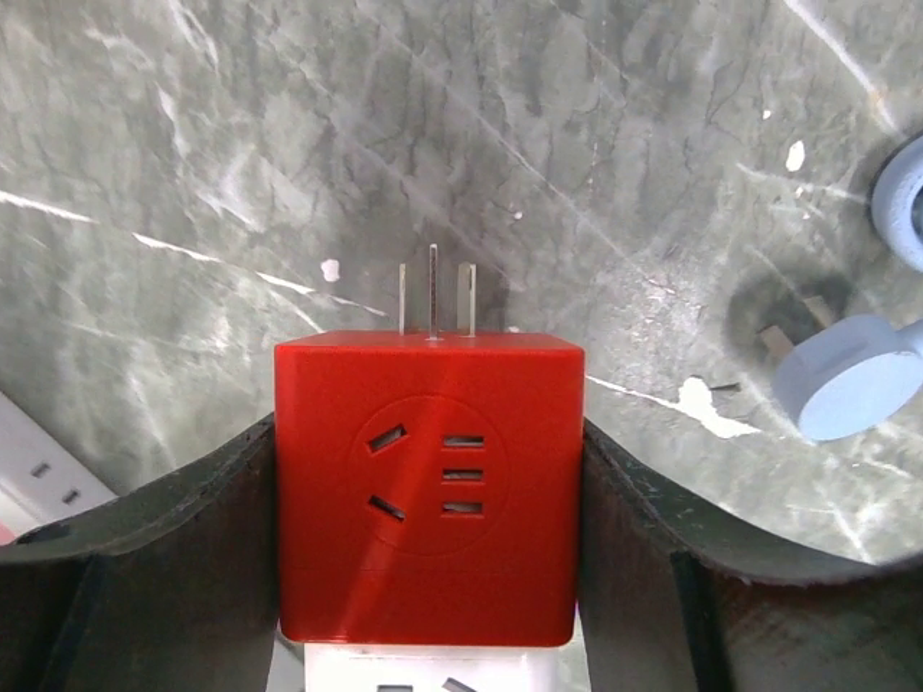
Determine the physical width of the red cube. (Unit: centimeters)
5.5 centimeters.
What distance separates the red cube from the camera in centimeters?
11.1 centimeters.
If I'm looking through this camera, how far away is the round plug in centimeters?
16.5 centimeters.
